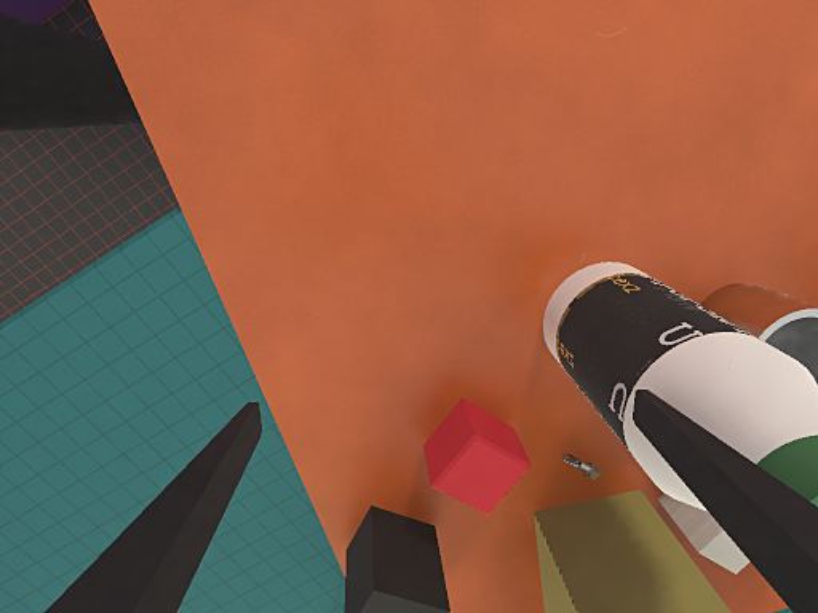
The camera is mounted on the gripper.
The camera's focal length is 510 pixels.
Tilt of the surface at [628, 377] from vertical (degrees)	0 deg
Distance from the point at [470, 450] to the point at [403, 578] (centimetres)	6.1 cm
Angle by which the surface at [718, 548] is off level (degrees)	1 deg
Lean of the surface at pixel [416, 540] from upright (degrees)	0 deg
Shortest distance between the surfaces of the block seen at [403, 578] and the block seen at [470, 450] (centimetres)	3.5 cm
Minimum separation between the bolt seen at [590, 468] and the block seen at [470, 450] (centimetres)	2.9 cm
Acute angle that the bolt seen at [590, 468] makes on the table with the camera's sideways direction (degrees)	33 deg
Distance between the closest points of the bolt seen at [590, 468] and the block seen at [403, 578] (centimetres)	6.8 cm
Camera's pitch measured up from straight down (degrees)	22 deg
